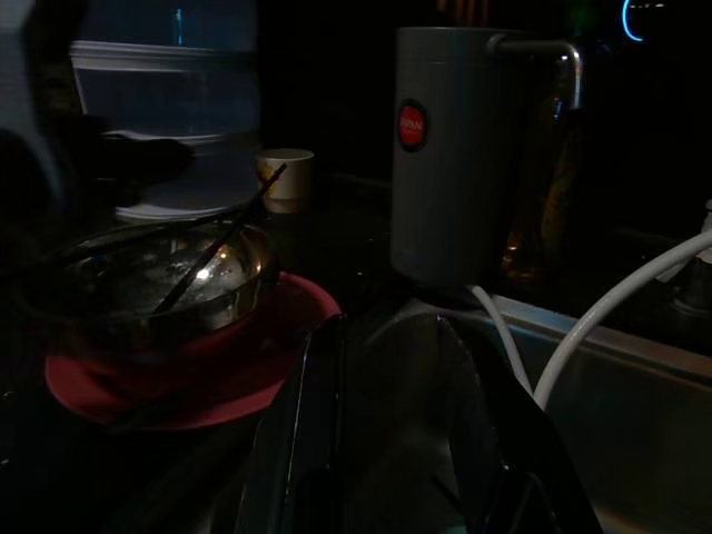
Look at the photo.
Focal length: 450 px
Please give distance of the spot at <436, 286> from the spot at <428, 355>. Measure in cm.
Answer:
About 7.2 centimeters, straight-line.
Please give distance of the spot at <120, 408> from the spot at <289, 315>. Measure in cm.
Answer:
About 14.9 centimeters, straight-line.
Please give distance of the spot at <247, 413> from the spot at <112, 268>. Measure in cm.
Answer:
About 17.0 centimeters, straight-line.
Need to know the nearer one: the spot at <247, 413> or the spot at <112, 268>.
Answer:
That's the spot at <247, 413>.
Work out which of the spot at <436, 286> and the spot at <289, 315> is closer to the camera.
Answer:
It's the spot at <289, 315>.
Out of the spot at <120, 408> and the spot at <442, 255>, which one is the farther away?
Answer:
That would be the spot at <442, 255>.
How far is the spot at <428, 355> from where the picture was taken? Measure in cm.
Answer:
Close to 46.4 centimeters.
